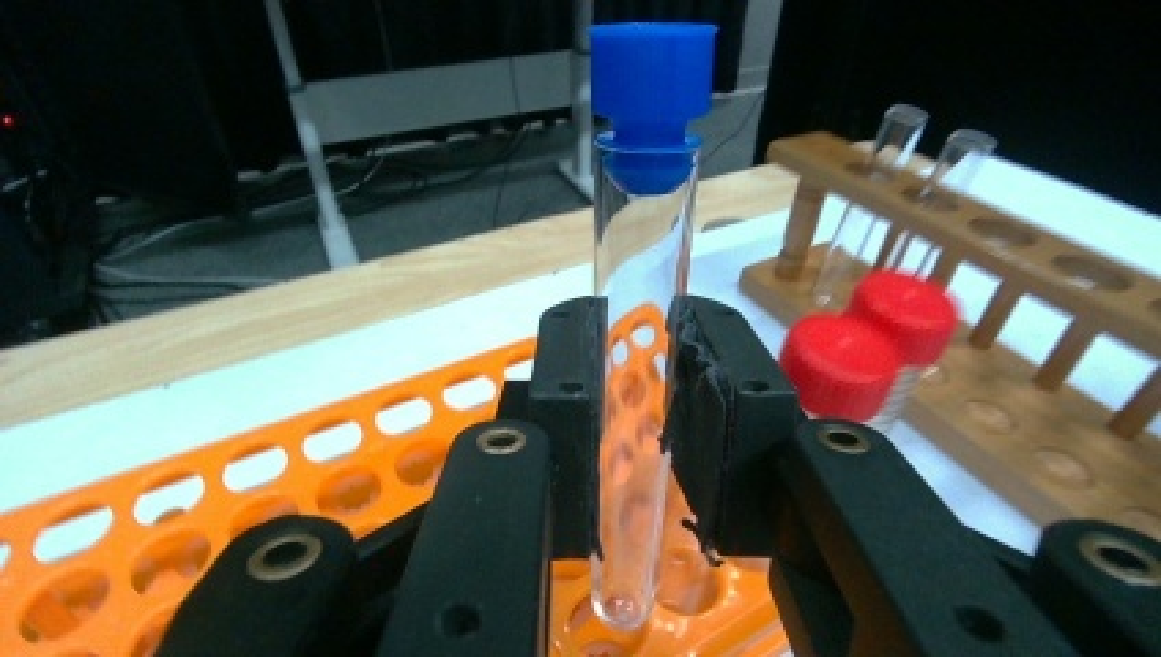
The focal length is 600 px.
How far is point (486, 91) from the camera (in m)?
1.60
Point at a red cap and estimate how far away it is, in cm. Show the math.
Pixel: (904, 305)
Edge pixels: (869, 277), (946, 347)
Span in the image = sqrt((946 - 869)^2 + (347 - 277)^2) = 104 px
True span: about 2.0 cm
Depth = focal length * true span / span in the image = 600 * 2.0 / 104 = 11.5 cm
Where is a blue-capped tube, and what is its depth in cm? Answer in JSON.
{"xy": [650, 56], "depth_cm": 5.9}
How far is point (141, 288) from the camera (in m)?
1.42
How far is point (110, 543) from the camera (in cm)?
15.5
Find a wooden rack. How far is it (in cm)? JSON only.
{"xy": [1061, 453], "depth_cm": 22.5}
